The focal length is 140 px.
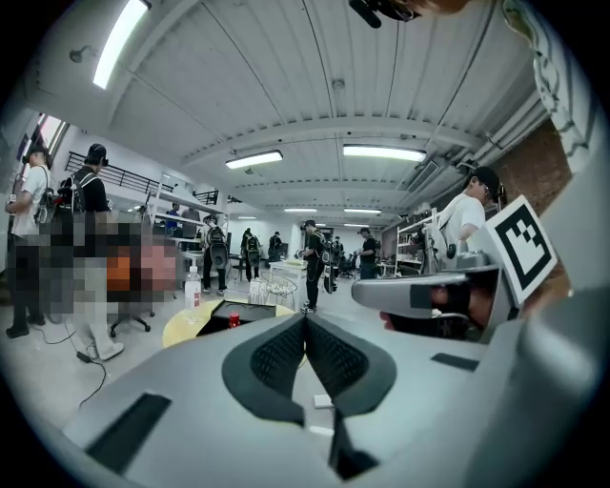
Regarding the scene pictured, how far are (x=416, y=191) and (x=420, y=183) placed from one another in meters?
0.419

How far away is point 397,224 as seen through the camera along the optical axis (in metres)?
4.654

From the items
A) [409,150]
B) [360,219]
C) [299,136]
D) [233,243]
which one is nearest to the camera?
[409,150]

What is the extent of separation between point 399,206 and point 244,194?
18.402 ft

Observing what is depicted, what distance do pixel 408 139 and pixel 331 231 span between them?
12.242 feet

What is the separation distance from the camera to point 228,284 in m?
3.306

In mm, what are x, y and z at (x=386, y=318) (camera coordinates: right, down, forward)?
(92, 85, 141)

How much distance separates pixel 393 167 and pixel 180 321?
3.760 m

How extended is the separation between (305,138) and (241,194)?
3.316 m

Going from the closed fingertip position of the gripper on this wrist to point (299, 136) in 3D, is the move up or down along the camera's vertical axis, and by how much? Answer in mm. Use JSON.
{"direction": "up", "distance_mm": 1880}

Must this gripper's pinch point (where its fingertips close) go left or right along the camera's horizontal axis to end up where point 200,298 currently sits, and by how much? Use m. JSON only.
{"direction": "left", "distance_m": 0.446}

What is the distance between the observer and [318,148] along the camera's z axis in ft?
7.768

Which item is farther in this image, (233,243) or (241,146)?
(233,243)

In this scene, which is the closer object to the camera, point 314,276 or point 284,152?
point 314,276

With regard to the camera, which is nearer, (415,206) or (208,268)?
(208,268)

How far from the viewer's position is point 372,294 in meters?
0.124

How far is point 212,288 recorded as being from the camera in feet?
9.138

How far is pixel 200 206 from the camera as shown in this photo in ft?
9.780

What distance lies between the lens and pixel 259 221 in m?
5.305

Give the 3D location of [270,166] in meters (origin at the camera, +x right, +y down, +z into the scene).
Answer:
(-0.842, -1.843, 3.087)

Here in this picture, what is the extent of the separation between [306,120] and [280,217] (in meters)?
3.589

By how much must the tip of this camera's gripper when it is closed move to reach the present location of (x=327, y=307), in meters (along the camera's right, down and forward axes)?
(0.412, 1.190, 2.579)

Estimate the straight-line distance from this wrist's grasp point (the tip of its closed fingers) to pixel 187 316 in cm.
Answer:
69.2

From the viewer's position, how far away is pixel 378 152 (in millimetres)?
1764

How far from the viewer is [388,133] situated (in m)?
1.727

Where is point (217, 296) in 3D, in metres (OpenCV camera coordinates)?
(-1.693, 1.008, 2.422)

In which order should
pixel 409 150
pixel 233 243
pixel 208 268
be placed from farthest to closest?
pixel 233 243, pixel 208 268, pixel 409 150
